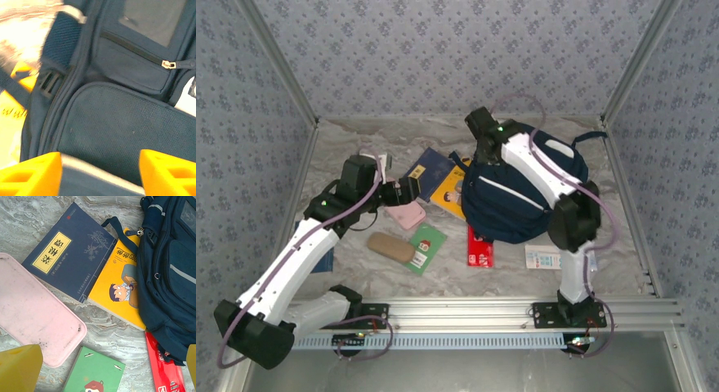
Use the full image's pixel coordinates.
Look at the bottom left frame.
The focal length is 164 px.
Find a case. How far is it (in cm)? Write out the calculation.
Location: (26, 304)
Endpoints: (5, 331), (43, 285)
Apparent span = √((43 - 5)² + (331 - 285)²) = 60 px
Physical span ≈ 9.0 cm
Depth = focal length × physical span / apparent span = 164 × 9.0 / 60 = 24.6 cm
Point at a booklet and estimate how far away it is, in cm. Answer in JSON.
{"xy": [95, 373], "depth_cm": 28.4}
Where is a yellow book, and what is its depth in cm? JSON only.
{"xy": [113, 292], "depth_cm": 34.6}
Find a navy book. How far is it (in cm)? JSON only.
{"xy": [70, 254], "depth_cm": 33.5}
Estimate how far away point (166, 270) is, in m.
0.34
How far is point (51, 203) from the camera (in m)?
0.37
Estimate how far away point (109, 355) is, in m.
0.32
